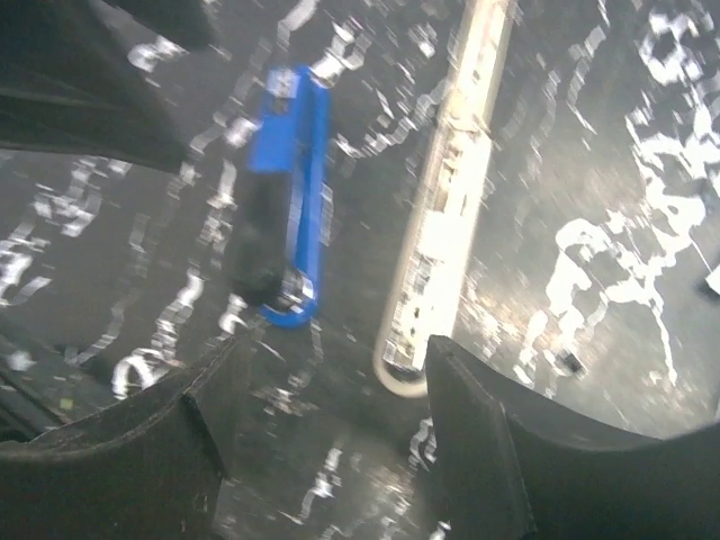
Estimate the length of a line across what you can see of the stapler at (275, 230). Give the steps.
True size ≈ 14.9 cm
Endpoints: (269, 320), (287, 67)
Size in the image = √((287 - 269)² + (320 - 67)²) = 254 px
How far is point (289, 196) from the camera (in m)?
0.245
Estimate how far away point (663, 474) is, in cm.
4.0
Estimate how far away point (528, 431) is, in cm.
6.7
